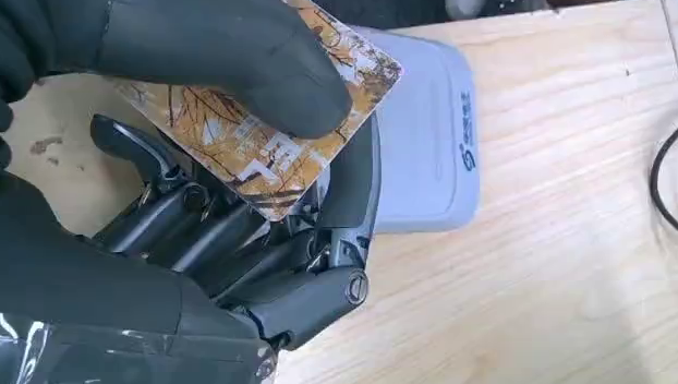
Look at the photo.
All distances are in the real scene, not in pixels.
Query: How much is the distance from the spot at <106, 157> to the spot at <389, 344>? Reply in plain English.
Result: Taking depth into account, the spot at <106, 157> and the spot at <389, 344> are 5.7 inches apart.
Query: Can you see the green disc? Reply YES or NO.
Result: NO
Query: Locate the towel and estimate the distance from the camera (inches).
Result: The camera can't see the towel from here.
Query: How far is the spot at <530, 347> from me, looking through this camera? Reply in plain English.
Result: From the viewpoint of this photo, the spot at <530, 347> is 10.2 inches away.
Query: Does the grey sensor fall at a range of less than 3.3 inches from the camera? Reply YES or NO.
Result: NO
